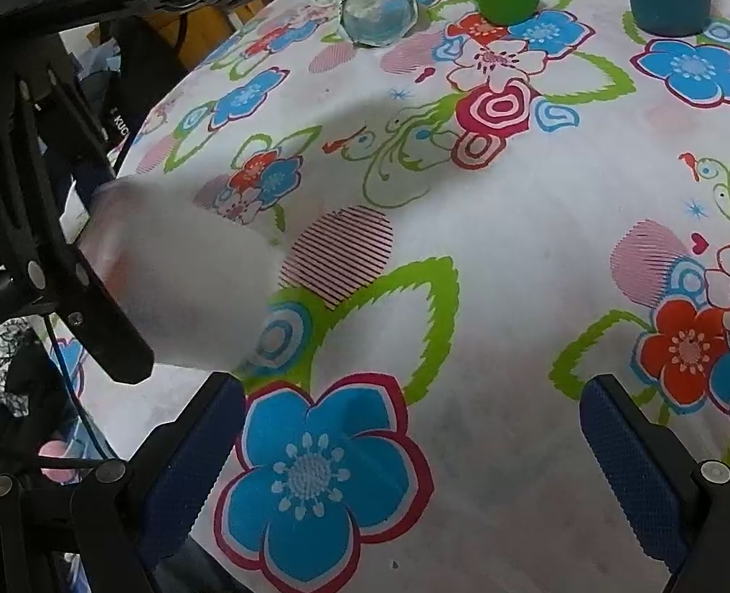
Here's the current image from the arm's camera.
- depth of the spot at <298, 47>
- 15.6 inches.
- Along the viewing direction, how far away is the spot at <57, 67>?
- 5.4 inches.
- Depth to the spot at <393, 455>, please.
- 5.7 inches.
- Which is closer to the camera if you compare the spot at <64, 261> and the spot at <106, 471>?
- The spot at <106, 471>.
